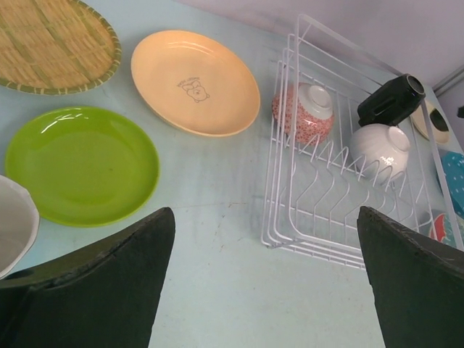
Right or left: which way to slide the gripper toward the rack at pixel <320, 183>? The rack at pixel <320, 183>? right.
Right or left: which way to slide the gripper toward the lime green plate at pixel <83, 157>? The lime green plate at pixel <83, 157>? left.
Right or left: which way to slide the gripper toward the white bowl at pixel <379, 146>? The white bowl at pixel <379, 146>? right.
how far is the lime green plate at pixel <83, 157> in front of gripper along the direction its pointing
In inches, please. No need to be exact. About 6 inches, forward only.
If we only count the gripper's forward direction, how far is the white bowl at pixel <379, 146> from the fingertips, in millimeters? The white bowl at pixel <379, 146> is 298 millimeters ahead.
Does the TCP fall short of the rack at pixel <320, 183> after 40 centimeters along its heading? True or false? False
